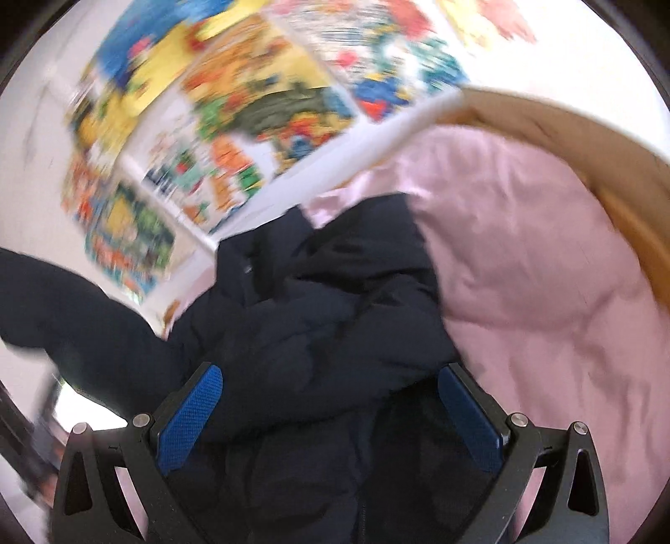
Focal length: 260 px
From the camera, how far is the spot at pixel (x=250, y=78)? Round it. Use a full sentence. The depth of the spot at pixel (x=250, y=78) is 39 centimetres.
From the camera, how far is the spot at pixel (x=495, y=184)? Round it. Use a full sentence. The depth of the spot at pixel (x=495, y=184) is 21 centimetres.
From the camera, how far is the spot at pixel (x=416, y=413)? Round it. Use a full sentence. The depth of the spot at pixel (x=416, y=413) is 19 centimetres.
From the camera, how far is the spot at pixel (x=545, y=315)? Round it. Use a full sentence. The depth of the spot at pixel (x=545, y=315) is 17 centimetres.
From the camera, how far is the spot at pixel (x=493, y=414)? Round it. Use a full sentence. The depth of the spot at pixel (x=493, y=414) is 7 centimetres.
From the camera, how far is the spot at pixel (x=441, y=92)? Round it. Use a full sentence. The depth of the spot at pixel (x=441, y=92) is 40 centimetres.
